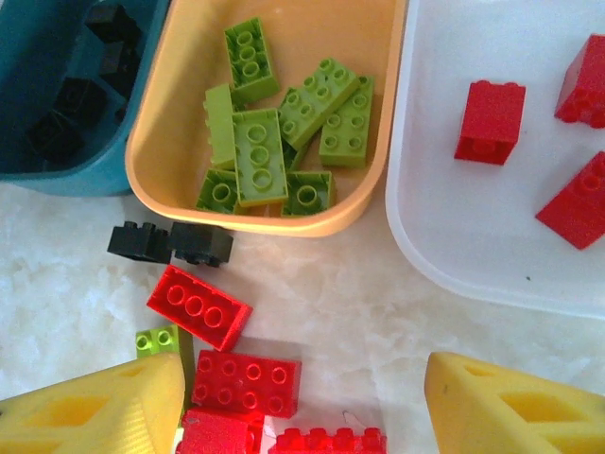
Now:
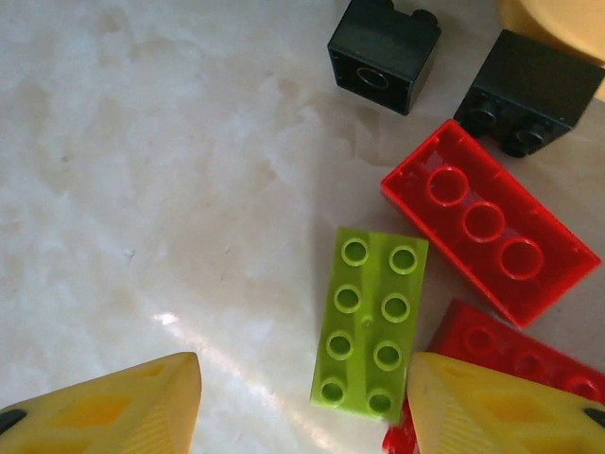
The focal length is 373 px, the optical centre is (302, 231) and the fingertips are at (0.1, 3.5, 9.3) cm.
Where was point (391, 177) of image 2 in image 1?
[150, 300]
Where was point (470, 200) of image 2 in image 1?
[187, 298]
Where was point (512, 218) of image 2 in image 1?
[206, 299]
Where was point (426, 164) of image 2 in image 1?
[166, 288]
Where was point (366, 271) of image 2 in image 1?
[152, 349]
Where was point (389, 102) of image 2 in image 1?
[158, 261]
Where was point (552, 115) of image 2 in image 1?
[198, 250]
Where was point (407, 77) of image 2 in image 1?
[139, 253]
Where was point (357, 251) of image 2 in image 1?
[143, 341]
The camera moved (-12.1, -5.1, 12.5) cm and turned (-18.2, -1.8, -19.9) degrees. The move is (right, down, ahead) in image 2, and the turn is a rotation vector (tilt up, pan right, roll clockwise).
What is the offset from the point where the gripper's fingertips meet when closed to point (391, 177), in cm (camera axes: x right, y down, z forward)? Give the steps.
Same point in image 1: (150, 300)
Lens distortion: small
Corrected for the turn = (150, 300) rotated by (18.2, 1.8, 19.9) degrees = (168, 129)
Shift in x = 168 - 391 = -223 px
Pixels from centre = 168 - 302 = -134 px
Depth = (focal length * move right - pixels from centre * move ahead) / shift = (373 * (-12.1) - (-134) * 12.5) / (-223) = (-4513.3 - (-1675)) / (-223) = -2838.3 / (-223) = 12.7 cm
Right of the camera = (x - centre x) * depth / focal length = (391 - 302) * 12.7 / 373 = 3.0 cm
Down from the camera = (y - centre y) * depth / focal length = (177 - 231) * 12.7 / 373 = -1.8 cm
Offset = (right, down, depth) - fingertips = (3.0, -1.8, 12.7) - (0.1, 3.5, 9.3) = (2.9, -5.3, 3.4) cm
Would the fingertips close on that exact spot? no
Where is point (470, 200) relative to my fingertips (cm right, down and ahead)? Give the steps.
Same point in image 1: (187, 298)
Lens distortion: small
Corrected for the turn = (187, 298) rotated by (18.2, 1.8, 19.9) degrees = (203, 139)
Shift in x = 203 - 470 = -267 px
Pixels from centre = 203 - 302 = -99 px
Depth = (focal length * move right - pixels from centre * move ahead) / shift = (373 * (-12.1) - (-99) * 12.5) / (-267) = (-4513.3 - (-1237.5)) / (-267) = -3275.8 / (-267) = 12.3 cm
Right of the camera = (x - centre x) * depth / focal length = (470 - 302) * 12.3 / 373 = 5.5 cm
Down from the camera = (y - centre y) * depth / focal length = (200 - 231) * 12.3 / 373 = -1.0 cm
Offset = (right, down, depth) - fingertips = (5.5, -1.0, 12.3) - (0.1, 3.5, 9.3) = (5.4, -4.5, 3.0) cm
Would the fingertips close on that exact spot? no
